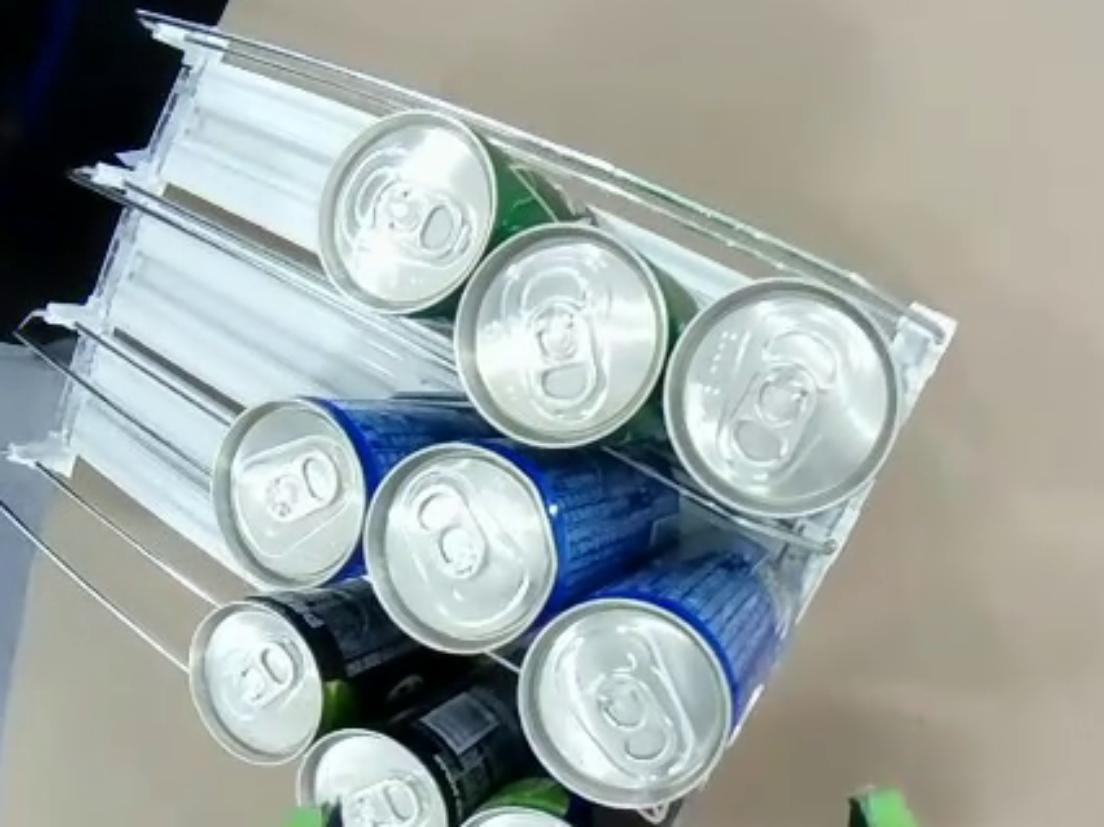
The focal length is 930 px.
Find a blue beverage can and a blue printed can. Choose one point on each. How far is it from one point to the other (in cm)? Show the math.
Blue beverage can: at (644, 675), depth ≈ 21.3 cm
Blue printed can: at (488, 532), depth ≈ 22.2 cm
Offset in the image plane ≈ 4.9 cm
Depth offset = 22.2 - 21.3 = 0.9 cm
Distance = sqrt(offset in the image plane^2 + depth offset^2) = sqrt(4.9^2 + 0.9^2) = 5.0 cm
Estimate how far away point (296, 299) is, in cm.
38.6
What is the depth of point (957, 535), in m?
0.322
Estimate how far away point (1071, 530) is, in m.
0.309
